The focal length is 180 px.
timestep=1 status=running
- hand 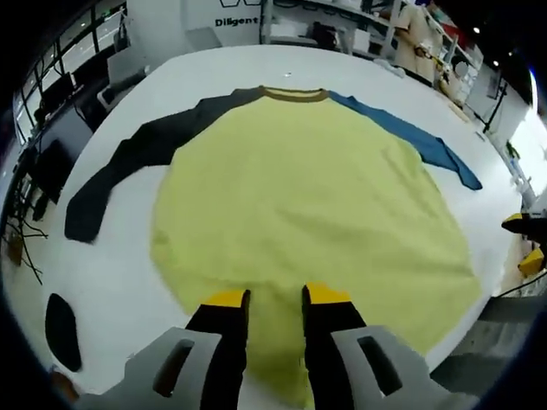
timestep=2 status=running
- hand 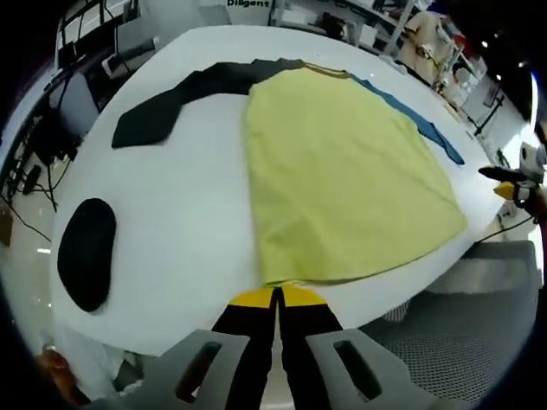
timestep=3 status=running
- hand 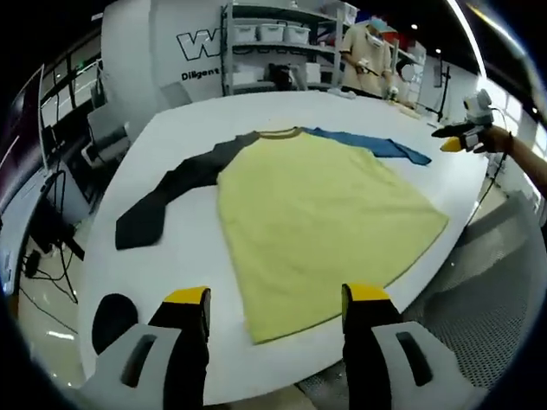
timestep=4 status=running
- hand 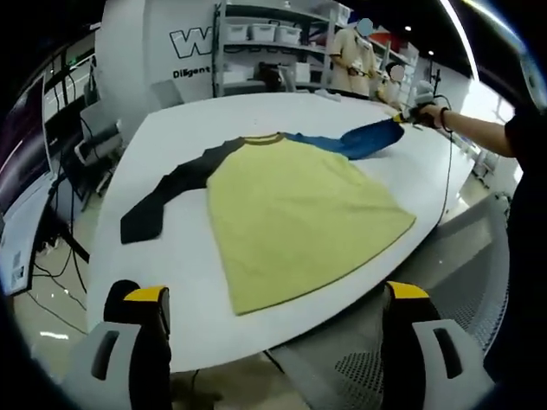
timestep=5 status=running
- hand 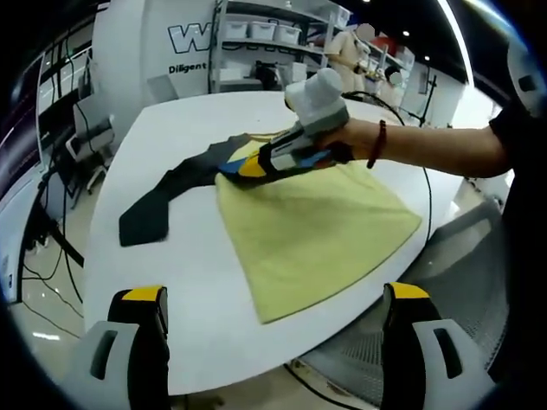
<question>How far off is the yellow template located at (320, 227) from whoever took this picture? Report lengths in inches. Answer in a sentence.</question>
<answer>The yellow template located at (320, 227) lies at roughly 10.8 inches from the camera.</answer>
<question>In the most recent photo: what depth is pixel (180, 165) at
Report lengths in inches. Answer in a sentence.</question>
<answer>Relative to the camera, pixel (180, 165) sits at a depth of 12.0 inches.</answer>
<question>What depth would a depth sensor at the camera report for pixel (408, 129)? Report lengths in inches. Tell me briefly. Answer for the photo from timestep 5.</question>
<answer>The camera is separated from pixel (408, 129) by 8.0 inches.</answer>
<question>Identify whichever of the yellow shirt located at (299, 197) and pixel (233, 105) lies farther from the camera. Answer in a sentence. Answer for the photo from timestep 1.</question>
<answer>Measured from the camera, the farther of the yellow shirt located at (299, 197) and pixel (233, 105) is pixel (233, 105).</answer>
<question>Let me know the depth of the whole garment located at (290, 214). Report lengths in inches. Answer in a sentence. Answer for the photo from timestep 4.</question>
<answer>The z-distance from the camera to the whole garment located at (290, 214) is 12.0 inches.</answer>
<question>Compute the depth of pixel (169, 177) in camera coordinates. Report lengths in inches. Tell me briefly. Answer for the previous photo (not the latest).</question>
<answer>The picture puts pixel (169, 177) at a depth of 12.8 inches.</answer>
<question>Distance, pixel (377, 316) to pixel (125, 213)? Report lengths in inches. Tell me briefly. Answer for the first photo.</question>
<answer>The Euclidean distance from pixel (377, 316) to pixel (125, 213) measures 10.4 inches.</answer>
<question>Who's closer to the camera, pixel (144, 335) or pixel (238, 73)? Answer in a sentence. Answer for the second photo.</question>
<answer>Of pixel (144, 335) and pixel (238, 73), the shallower in depth is pixel (144, 335).</answer>
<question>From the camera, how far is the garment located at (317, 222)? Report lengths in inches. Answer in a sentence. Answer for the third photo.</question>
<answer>The distance from the camera to the garment located at (317, 222) is 9.4 inches.</answer>
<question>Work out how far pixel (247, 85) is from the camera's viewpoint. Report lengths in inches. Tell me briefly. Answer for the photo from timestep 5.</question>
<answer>The depth of pixel (247, 85) is 81.9 inches.</answer>
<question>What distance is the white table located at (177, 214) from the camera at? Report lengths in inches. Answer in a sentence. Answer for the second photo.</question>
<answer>The white table located at (177, 214) lies at roughly 5.5 inches from the camera.</answer>
